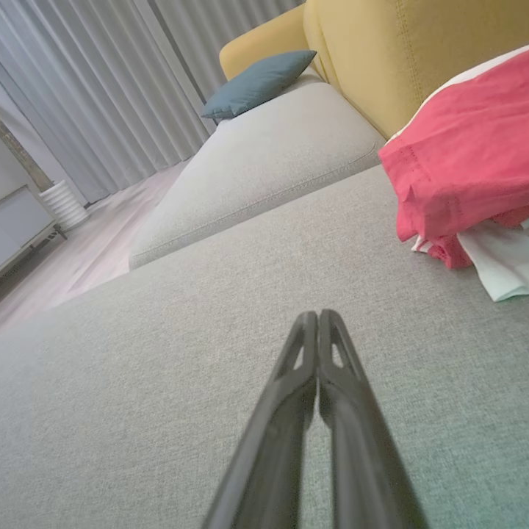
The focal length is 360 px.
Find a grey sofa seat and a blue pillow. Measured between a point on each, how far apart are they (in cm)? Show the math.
Grey sofa seat: at (302, 142), depth ≈ 71.3 cm
Blue pillow: at (270, 76), depth ≈ 154.8 cm
Gap in the image plane ≈ 66.1 cm
Depth gap = 154.8 - 71.3 = 83.5 cm
Straight-line distance = √(gap in the image plane² + depth gap²) = √(66.1² + 83.5²) = 106.5 cm
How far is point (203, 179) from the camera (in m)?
0.776
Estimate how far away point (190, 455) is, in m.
0.196
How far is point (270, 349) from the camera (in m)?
0.229
